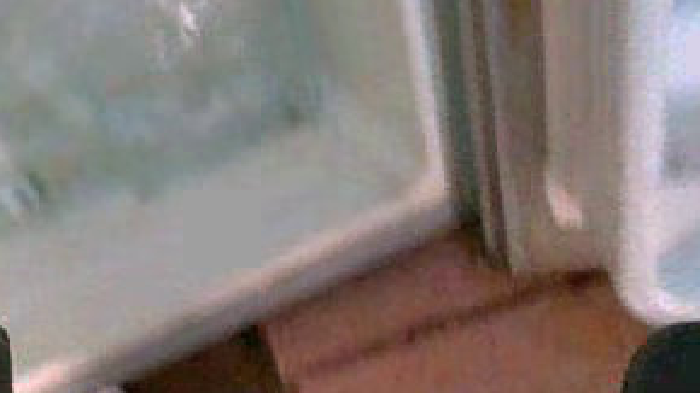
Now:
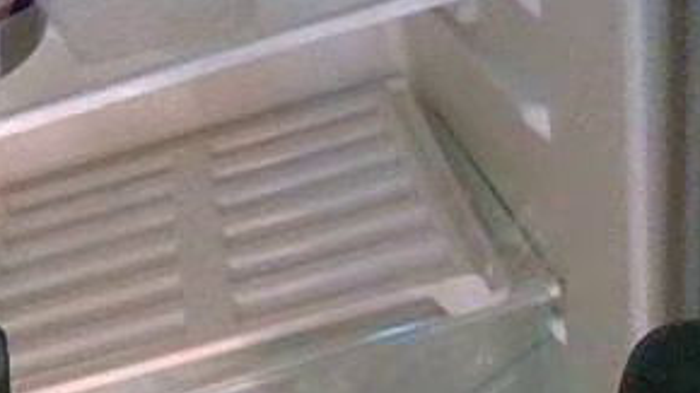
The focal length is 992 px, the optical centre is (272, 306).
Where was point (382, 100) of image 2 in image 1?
out of view
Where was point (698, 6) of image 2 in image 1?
out of view
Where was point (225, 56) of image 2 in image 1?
out of view
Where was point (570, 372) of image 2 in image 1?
out of view
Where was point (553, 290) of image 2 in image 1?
out of view
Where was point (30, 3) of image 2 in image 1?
out of view
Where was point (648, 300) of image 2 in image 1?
out of view
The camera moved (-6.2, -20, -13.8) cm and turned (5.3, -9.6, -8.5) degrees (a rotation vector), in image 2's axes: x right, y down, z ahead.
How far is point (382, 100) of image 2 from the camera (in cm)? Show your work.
Match in image 1: out of view, so can't triangulate
Depth by eye ≈ 67.6 cm
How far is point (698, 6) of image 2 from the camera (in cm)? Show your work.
Match in image 1: out of view, so can't triangulate
Depth by eye ≈ 32.5 cm
